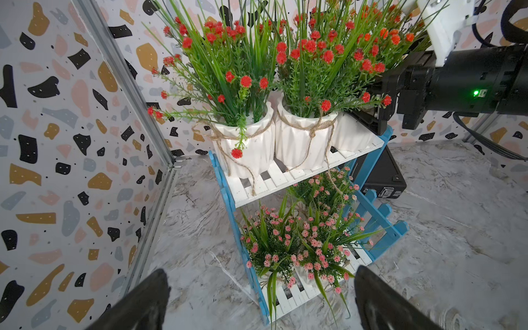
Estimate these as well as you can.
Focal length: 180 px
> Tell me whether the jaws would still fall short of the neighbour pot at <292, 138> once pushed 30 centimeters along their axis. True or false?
false
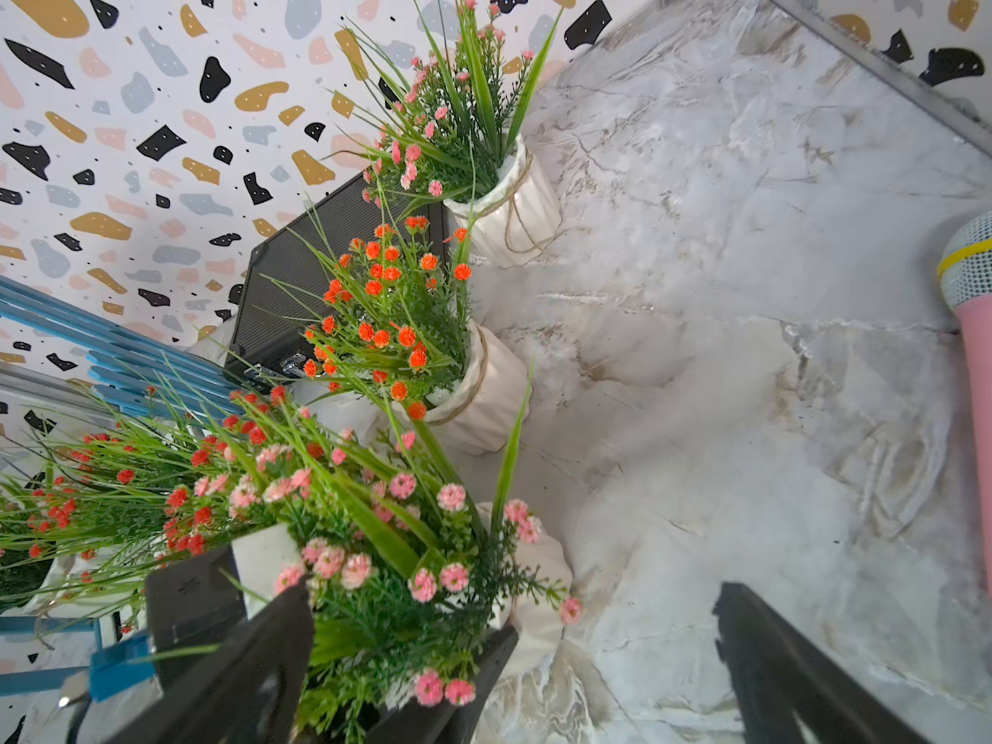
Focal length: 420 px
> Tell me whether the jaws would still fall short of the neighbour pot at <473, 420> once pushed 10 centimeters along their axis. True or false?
true
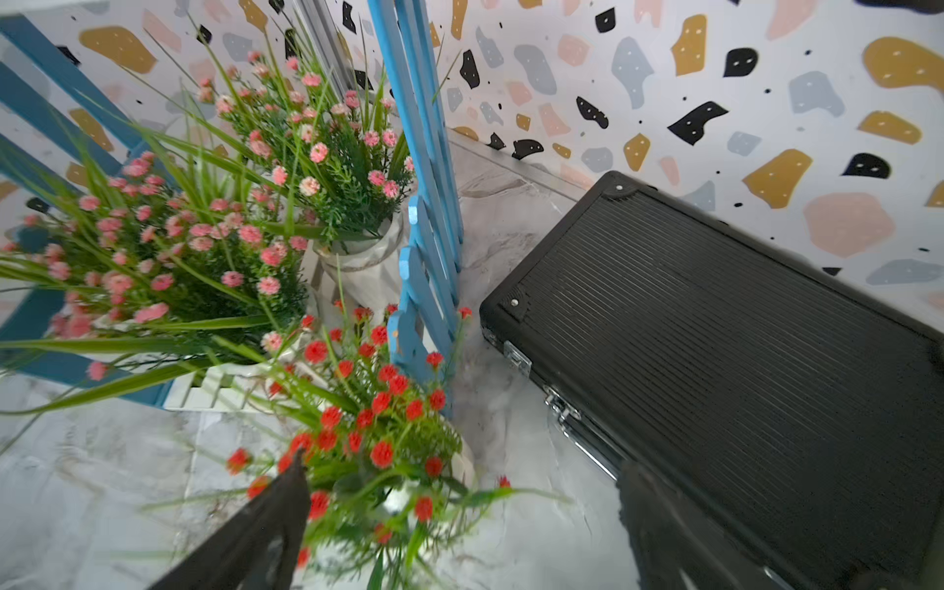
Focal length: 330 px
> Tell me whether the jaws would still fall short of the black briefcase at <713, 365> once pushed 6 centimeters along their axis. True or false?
true
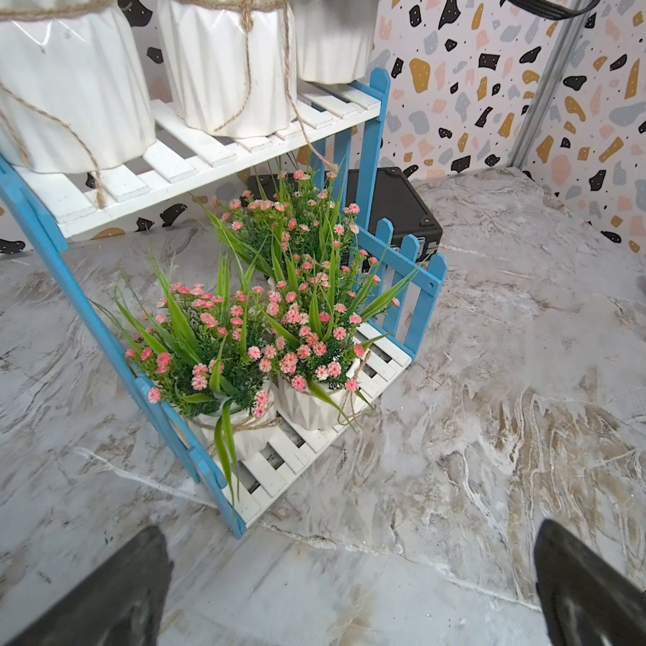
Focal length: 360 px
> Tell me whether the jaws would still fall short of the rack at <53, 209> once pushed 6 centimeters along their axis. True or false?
true
